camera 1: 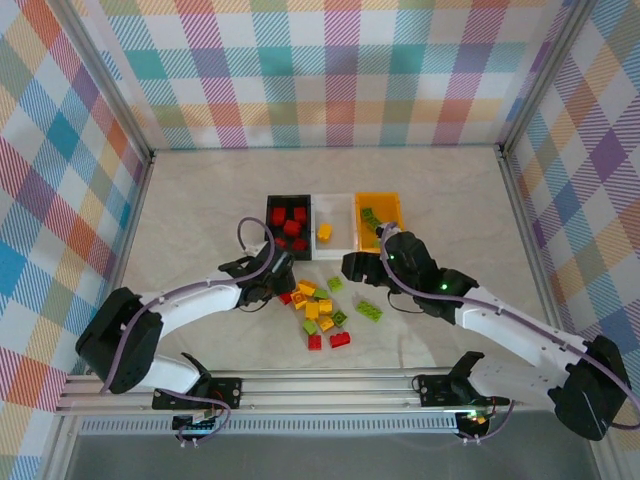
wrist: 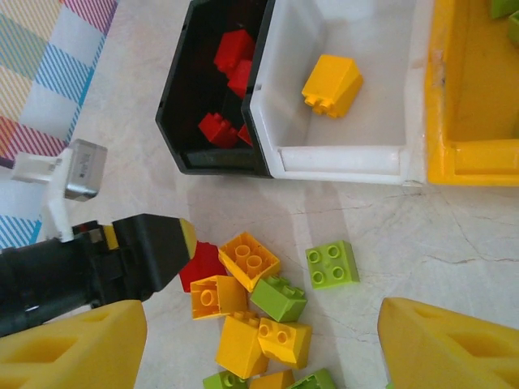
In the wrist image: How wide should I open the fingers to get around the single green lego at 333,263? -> 3.5 centimeters
